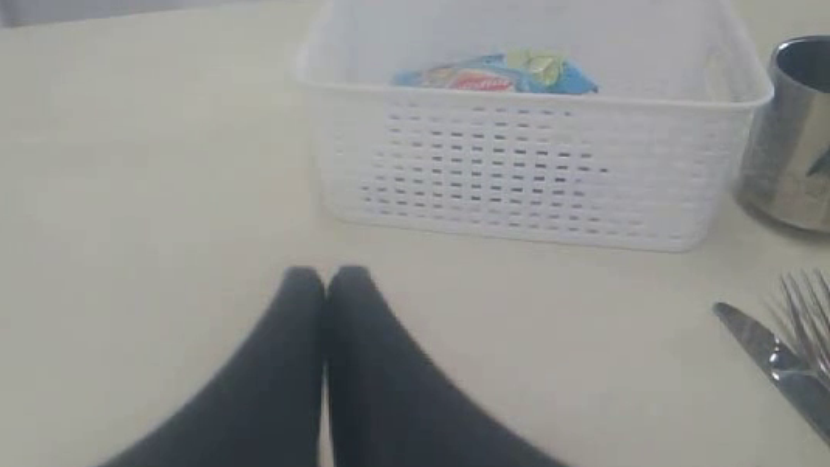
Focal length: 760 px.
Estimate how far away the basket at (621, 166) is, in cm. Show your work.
Actual size: about 19.0 cm
Edges: (310, 104), (752, 114)
Size in the image = sqrt((752 - 310)^2 + (114 - 104)^2) = 442 px
Distance from the camera = focal length * actual size / size in the image = 760 * 19.0 / 442 = 32.7 cm
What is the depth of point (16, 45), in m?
0.624
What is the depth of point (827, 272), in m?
0.361
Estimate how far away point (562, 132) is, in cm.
34.5
